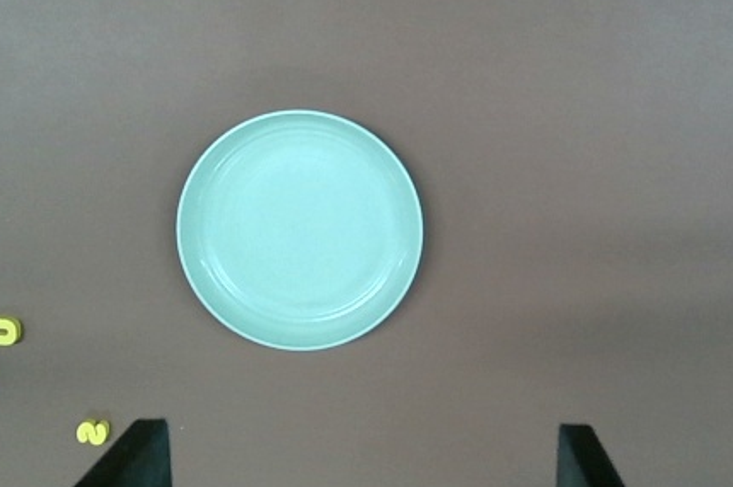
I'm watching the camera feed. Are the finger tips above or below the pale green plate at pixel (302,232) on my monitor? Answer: below
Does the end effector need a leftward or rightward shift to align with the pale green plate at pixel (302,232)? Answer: left
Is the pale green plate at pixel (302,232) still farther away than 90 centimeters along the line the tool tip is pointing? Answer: nope
